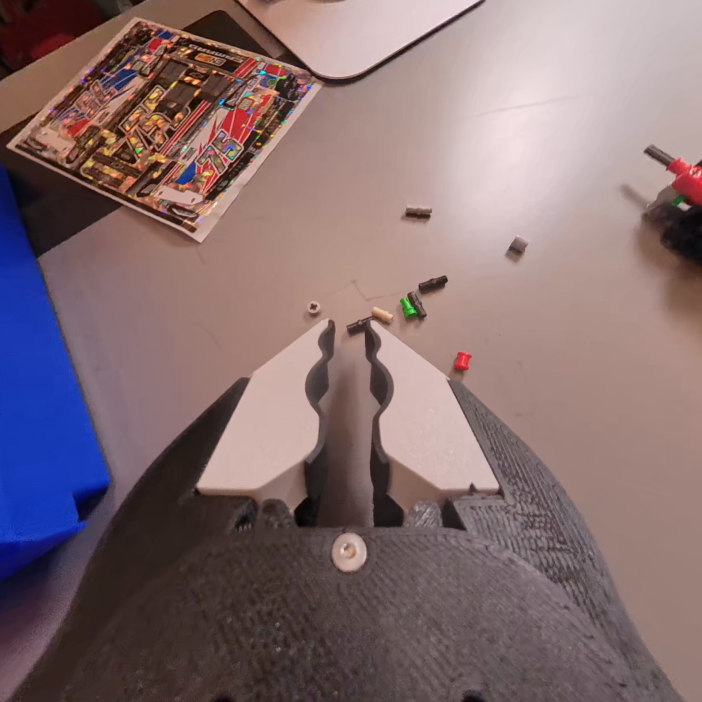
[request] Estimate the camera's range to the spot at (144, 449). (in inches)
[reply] 6.4
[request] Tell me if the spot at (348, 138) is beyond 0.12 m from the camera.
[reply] yes
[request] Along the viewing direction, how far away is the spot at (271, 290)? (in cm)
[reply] 18.1
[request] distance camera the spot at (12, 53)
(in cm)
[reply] 103.3
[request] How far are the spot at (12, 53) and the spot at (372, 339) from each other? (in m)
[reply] 1.829
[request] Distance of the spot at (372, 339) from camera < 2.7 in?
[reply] no
